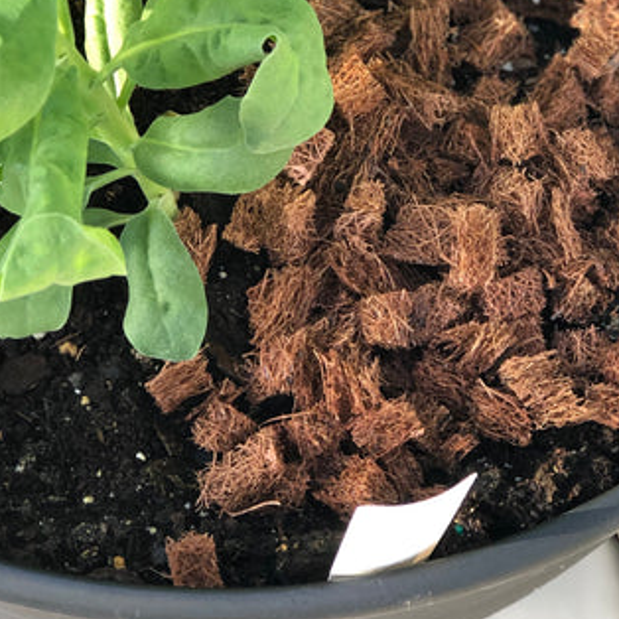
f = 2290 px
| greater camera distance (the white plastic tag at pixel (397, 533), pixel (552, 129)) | pixel (552, 129) |
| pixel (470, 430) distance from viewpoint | 655 millimeters |
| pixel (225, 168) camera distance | 582 millimeters |
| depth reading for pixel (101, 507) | 644 millimeters |
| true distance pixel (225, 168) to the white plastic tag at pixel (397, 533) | 103 millimeters |
